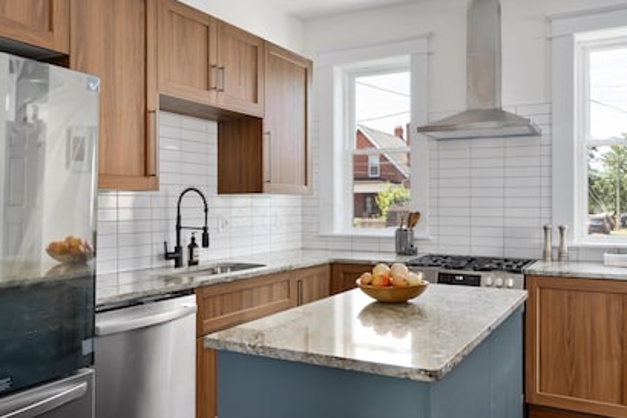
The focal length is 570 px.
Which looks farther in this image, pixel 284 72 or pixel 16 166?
pixel 284 72

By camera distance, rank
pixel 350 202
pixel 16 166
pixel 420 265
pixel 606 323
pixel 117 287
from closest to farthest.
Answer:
pixel 16 166 < pixel 117 287 < pixel 606 323 < pixel 420 265 < pixel 350 202

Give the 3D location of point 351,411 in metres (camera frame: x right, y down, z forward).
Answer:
(0.10, 0.53, 1.49)

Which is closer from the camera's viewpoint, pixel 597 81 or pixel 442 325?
pixel 442 325

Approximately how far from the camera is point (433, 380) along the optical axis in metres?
1.33

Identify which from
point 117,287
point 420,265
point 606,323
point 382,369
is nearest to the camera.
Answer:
point 382,369

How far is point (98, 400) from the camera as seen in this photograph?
230cm

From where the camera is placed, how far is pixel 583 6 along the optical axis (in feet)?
12.5

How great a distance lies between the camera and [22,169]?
5.89 feet

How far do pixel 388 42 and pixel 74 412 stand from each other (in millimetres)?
3529

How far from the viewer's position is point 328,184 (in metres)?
4.78

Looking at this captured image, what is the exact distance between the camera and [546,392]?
11.0 feet

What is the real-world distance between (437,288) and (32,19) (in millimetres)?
1961

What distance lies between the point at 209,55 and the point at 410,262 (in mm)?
1858

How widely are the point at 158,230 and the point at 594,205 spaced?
291 centimetres

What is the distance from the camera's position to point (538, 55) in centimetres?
397

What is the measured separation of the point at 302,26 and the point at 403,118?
1.20 metres

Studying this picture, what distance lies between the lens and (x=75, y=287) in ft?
6.56

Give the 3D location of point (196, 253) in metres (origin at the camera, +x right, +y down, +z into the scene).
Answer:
(-0.74, 0.29, 3.68)

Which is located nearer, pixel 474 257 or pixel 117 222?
pixel 117 222

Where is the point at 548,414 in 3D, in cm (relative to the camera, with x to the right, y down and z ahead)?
(142, 125, 340)

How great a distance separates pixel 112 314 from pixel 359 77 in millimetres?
3143

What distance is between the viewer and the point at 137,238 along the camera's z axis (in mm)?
3285
